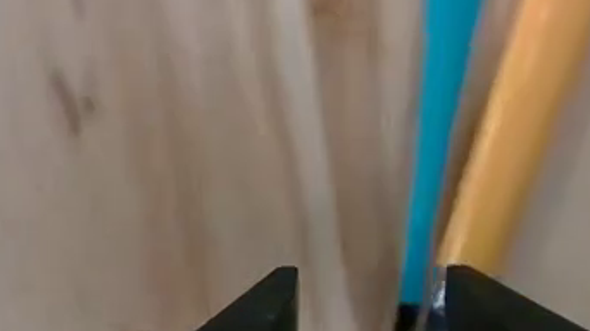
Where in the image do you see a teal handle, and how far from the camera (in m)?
(459,54), 0.120 m

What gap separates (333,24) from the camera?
0.385ft

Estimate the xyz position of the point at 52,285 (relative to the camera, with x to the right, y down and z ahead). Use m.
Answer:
(-0.049, 0.025, 0.115)

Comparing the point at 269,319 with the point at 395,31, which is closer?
the point at 269,319

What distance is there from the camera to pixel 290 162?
119 mm

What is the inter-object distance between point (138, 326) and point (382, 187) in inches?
2.34

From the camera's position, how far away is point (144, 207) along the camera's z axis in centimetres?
11.6

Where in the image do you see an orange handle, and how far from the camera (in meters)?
(547, 54), 0.118 meters

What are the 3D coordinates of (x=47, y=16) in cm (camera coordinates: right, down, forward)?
(-4.7, -2.9, 11.1)

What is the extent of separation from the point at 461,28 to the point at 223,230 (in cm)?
6.6

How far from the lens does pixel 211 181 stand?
117mm

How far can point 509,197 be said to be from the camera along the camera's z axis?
0.121 meters

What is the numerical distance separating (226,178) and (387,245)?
3.8cm

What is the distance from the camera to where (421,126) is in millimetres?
120

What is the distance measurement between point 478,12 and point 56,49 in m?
0.087

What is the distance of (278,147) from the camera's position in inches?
4.65

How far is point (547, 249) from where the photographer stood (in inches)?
4.98

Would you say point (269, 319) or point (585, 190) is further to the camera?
point (585, 190)
